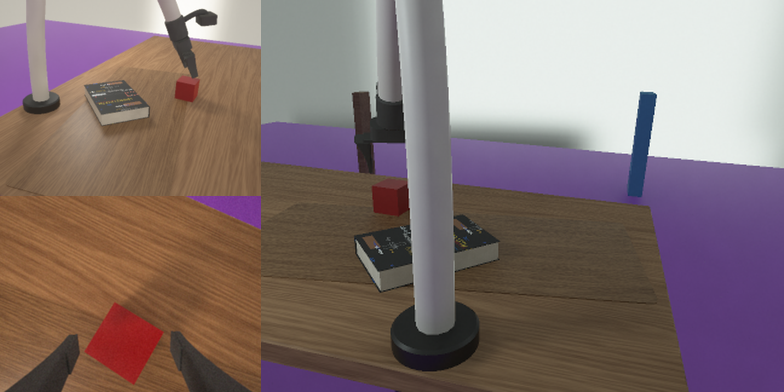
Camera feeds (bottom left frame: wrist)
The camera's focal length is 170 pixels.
Prompt: The cube at column 124, row 342 and the surface at column 233, row 227: how much farther off is the second one (centimetres)? Return JSON.
Response: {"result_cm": 6.8}

Prompt: In this picture, how far from the camera is the surface at column 111, row 316 (centimetres)? Return JSON.
Response: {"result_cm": 14.9}

Prompt: How far is it from the surface at column 24, row 329 over to the cube at column 124, row 342 (centimetres)? Return JSON.
Response: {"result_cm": 13.7}

